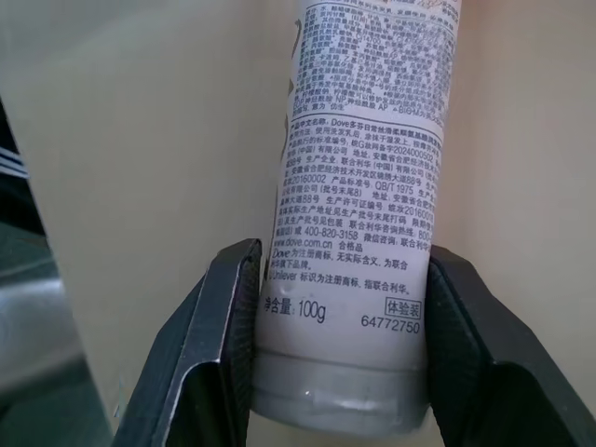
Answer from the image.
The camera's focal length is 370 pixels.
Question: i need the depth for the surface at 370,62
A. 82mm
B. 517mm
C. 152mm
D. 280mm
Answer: A. 82mm

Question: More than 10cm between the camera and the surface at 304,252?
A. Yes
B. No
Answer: B. No

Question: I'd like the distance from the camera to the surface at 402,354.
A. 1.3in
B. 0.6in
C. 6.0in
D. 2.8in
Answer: D. 2.8in

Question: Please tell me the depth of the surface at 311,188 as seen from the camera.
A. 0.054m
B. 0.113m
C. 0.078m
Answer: C. 0.078m

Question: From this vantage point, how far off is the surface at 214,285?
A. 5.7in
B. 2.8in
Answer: B. 2.8in

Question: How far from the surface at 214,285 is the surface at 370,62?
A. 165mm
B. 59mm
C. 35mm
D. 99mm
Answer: B. 59mm

